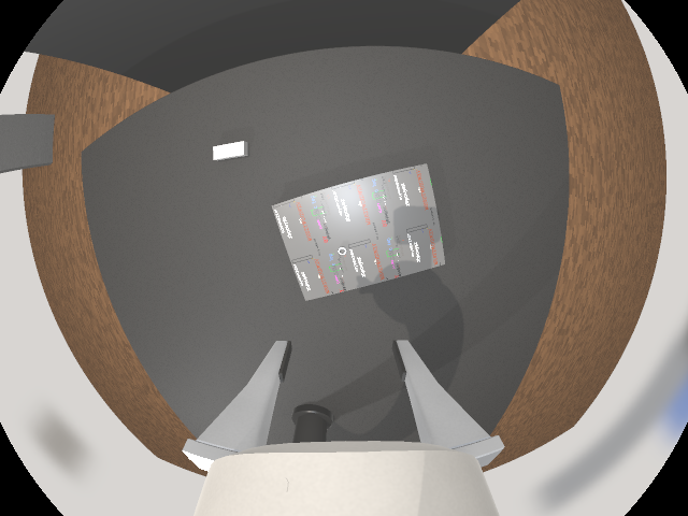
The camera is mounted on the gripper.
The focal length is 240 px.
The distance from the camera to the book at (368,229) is 29.5 cm.
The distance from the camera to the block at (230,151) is 26.5 cm.
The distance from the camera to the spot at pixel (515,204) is 29.6 cm.
